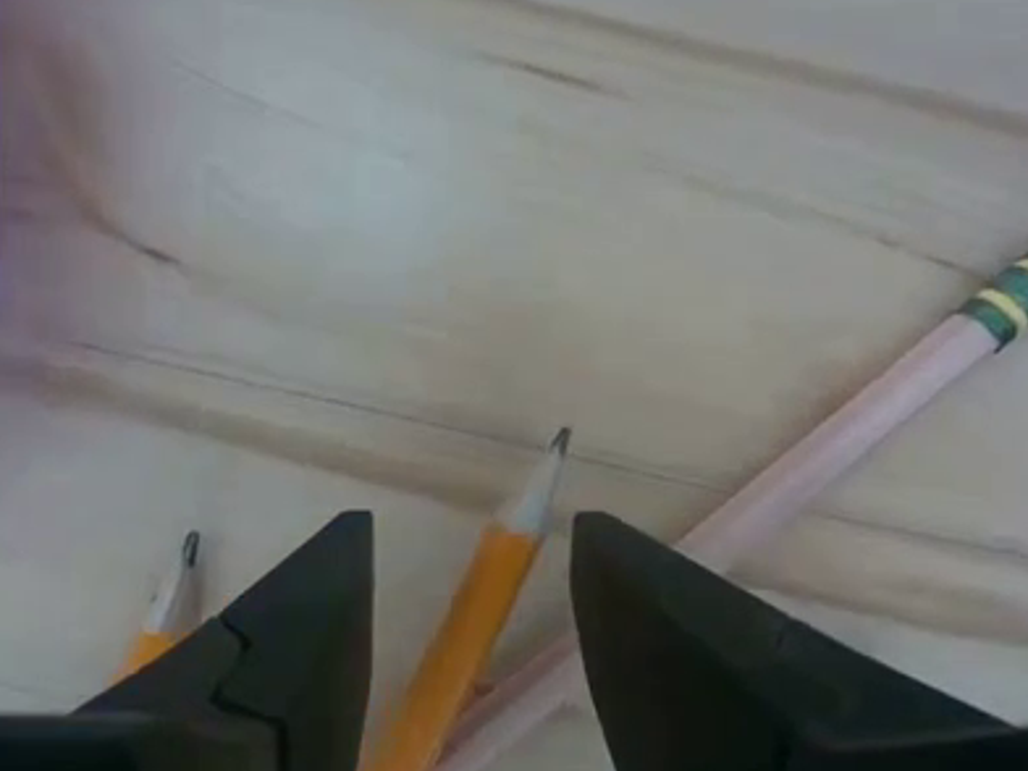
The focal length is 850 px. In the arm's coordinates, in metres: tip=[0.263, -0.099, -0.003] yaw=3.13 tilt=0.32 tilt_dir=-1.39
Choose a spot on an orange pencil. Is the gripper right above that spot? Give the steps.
Orange pencil: at (457, 641)
Going straight down, the gripper lands at: (474, 517)
Gap right in the image ≈ -0.003 m
Gap up in the image ≈ -0.018 m
Image right, in the arm's axes = (cos(yaw), sin(yaw)) = (cos(3.13), sin(3.13)) = (-1.000, 0.012)
Image up, in the arm's axes = (-sin(yaw), cos(yaw)) = (-0.012, -1.000)
Move = gap right × image right + gap up × image up = -0.003 × (-1.000, 0.012) + (-0.018) × (-0.012, -1.000) = (0.003, 0.018) m
Goal = tip + move = (0.263, -0.099) + (0.003, 0.018) = (0.266, -0.081) m
Distance to move = √(0.003² + 0.018²) = 0.018 m
Lined up (within 0.02 m)? 0.018 < 0.02, so yes
